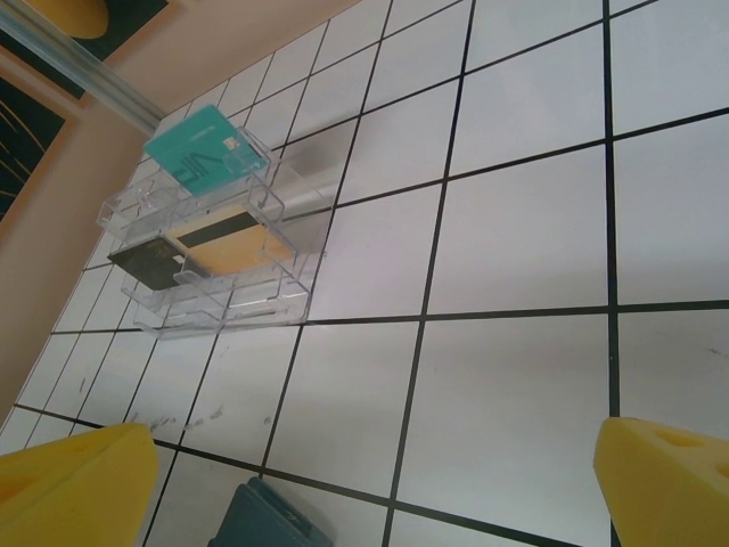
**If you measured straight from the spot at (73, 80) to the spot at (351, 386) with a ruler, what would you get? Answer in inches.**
29.8 in

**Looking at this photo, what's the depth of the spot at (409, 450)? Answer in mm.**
231 mm

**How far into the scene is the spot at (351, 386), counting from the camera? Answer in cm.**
27.2 cm

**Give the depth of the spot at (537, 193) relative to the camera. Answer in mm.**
255 mm

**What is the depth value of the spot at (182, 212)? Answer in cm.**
34.5 cm

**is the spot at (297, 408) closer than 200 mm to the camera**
no

